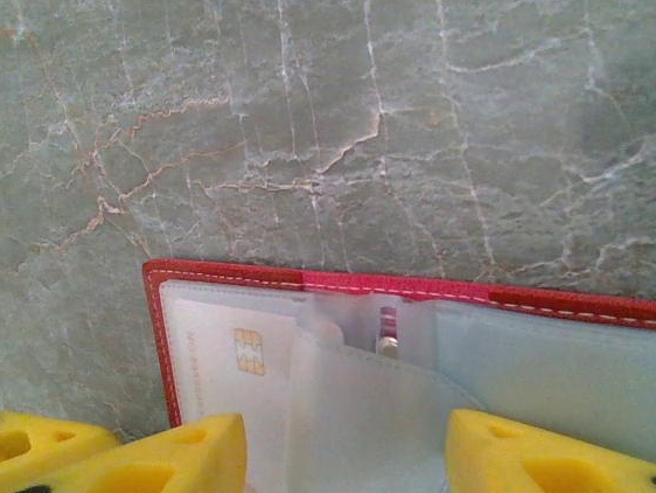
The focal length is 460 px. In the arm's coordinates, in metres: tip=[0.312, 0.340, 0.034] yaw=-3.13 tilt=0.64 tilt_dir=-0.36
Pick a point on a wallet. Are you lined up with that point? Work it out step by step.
Wallet: at (344, 370)
Spot straight below the gripper: (351, 424)
Gap right in the picture ≈ -0.002 m
Gap up in the picture ≈ 0.012 m
Picture right, in the arm's axes = (cos(yaw), sin(yaw)) = (cos(-3.13), sin(-3.13)) = (-1.000, -0.012)
Picture up, in the arm's axes = (-sin(yaw), cos(yaw)) = (0.012, -1.000)
Move = gap right × picture right + gap up × picture up = -0.002 × (-1.000, -0.012) + 0.012 × (0.012, -1.000) = (0.002, -0.012) m
New position = tip + move = (0.312, 0.340) + (0.002, -0.012) = (0.314, 0.328) m
Length of the move = √(0.002² + (-0.012)²) = 0.012 m
Lined up (within 0.02 m)? 0.012 < 0.02, so yes
